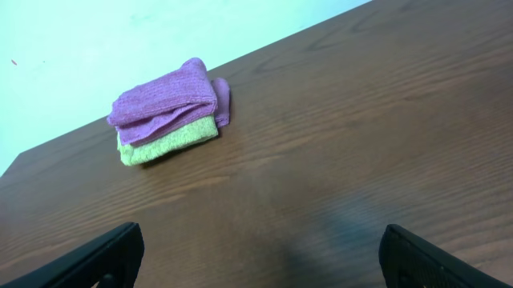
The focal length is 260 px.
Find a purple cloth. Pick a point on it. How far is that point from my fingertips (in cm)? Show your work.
Where the fingertips would meet: pixel (256, 236), depth ≈ 9.5 cm
Purple cloth: pixel (168, 102), depth ≈ 35.5 cm
Ahead = object depth - fingertip depth = 35.5 - 9.5 = 26.0 cm
Right of the fingertips ≈ -12.2 cm
Down from the fingertips ≈ -9.1 cm
Total distance = √(ahead² + right² + down²) = √(26.0² + (-12.2)² + (-9.1)²) = 30.1 cm
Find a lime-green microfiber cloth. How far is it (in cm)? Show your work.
Pixel: (198, 131)
Edge pixels: (120, 151), (217, 130)
Apparent size = √((217 - 120)² + (151 - 130)²) = 99 px
Actual size ≈ 14.1 cm
Distance = focal length · actual size / apparent size = 260 · 14.1 / 99 = 37.0 cm
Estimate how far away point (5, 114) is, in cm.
57.3
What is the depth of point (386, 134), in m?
0.295
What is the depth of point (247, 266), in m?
0.240
